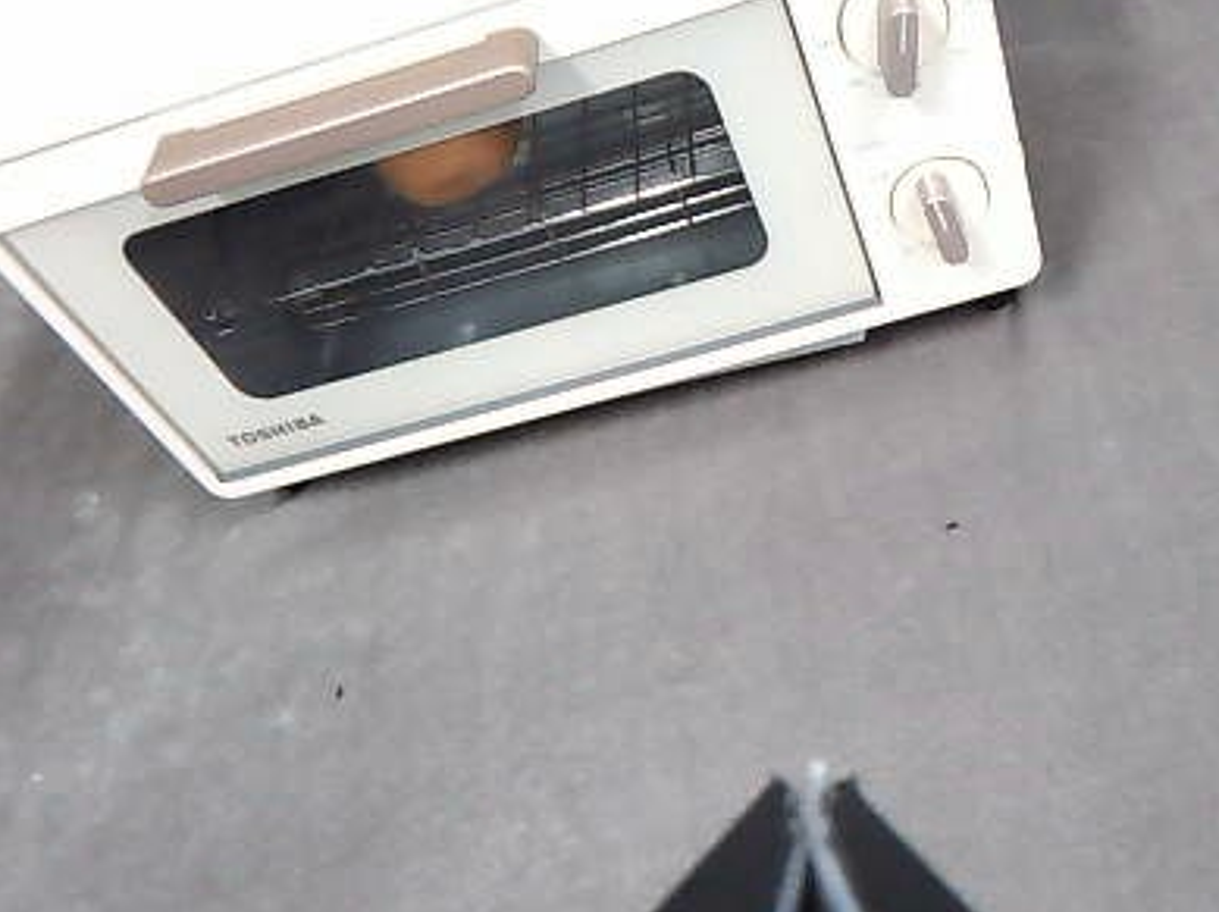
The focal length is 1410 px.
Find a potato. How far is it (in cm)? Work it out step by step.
Location: (446, 167)
Endpoints: (393, 189), (516, 152)
Size in the image = sqrt((516 - 393)^2 + (189 - 152)^2) = 128 px
Actual size: about 4.6 cm
Depth = focal length * actual size / size in the image = 1410 * 4.6 / 128 = 50.7 cm
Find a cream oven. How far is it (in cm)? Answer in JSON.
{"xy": [499, 199], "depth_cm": 50.9}
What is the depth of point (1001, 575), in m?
0.507
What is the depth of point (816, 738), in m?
0.484
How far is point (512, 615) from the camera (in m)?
0.553
